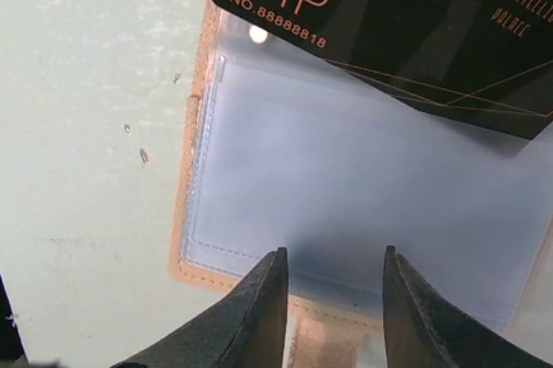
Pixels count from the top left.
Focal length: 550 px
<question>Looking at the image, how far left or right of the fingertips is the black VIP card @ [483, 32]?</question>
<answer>Just about 3.2cm right.</answer>
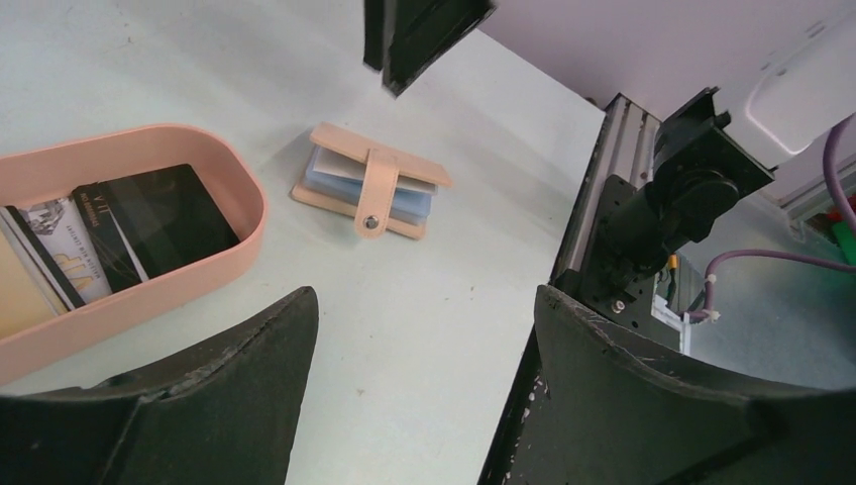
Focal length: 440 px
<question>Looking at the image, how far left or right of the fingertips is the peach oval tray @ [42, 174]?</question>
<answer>Just about 20.8cm left.</answer>
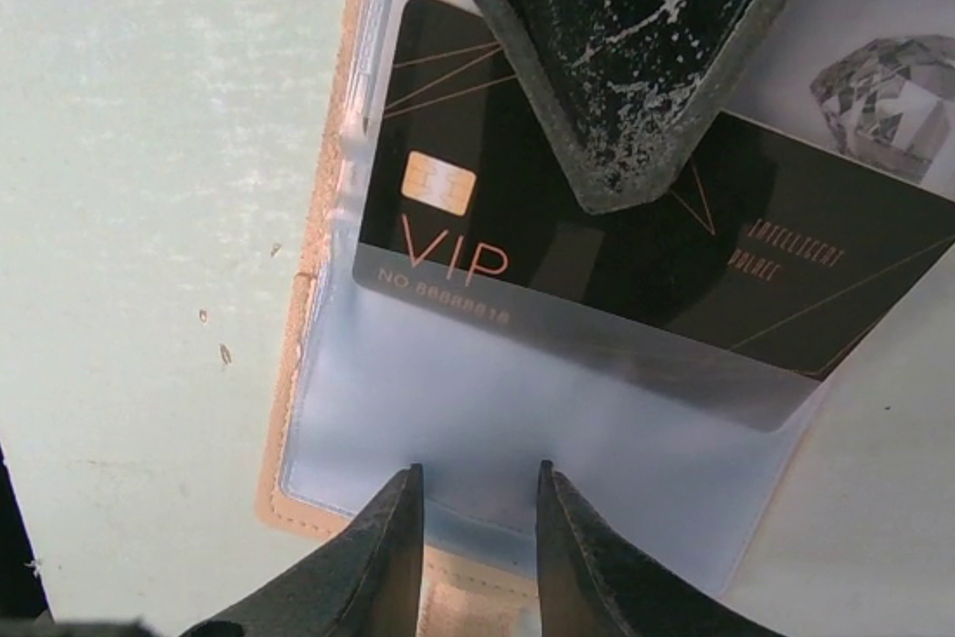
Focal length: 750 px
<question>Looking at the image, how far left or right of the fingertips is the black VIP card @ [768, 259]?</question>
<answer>Just about 4.7cm right.</answer>
